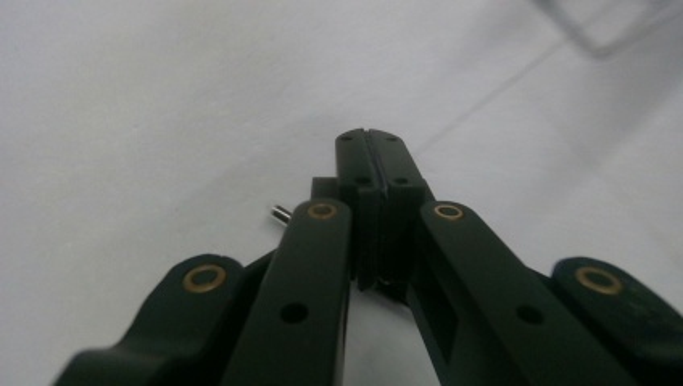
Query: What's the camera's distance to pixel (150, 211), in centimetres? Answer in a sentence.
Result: The z-distance from the camera to pixel (150, 211) is 11.9 centimetres.
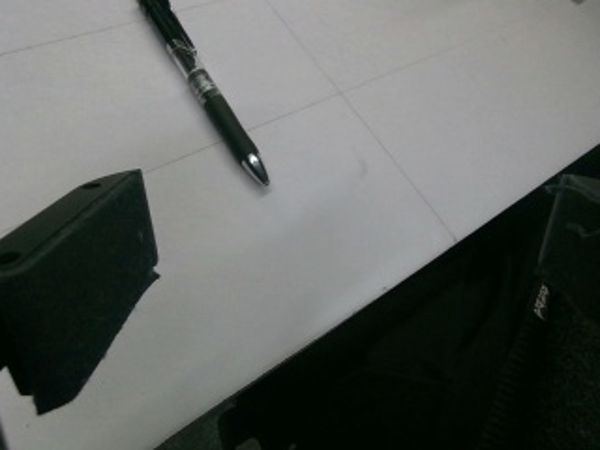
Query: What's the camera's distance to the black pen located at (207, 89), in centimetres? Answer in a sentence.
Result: The z-distance from the camera to the black pen located at (207, 89) is 21.1 centimetres.
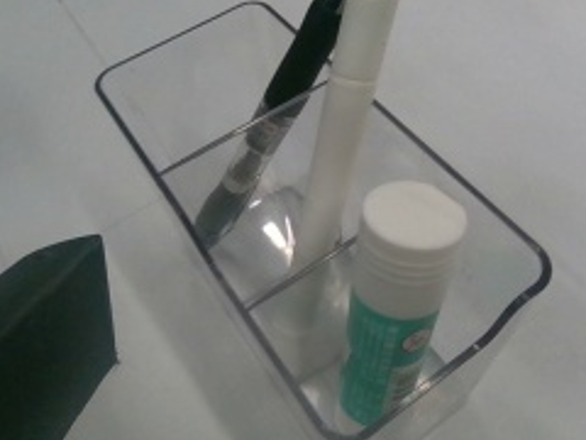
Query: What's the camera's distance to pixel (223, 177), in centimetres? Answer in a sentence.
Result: The z-distance from the camera to pixel (223, 177) is 16.5 centimetres.
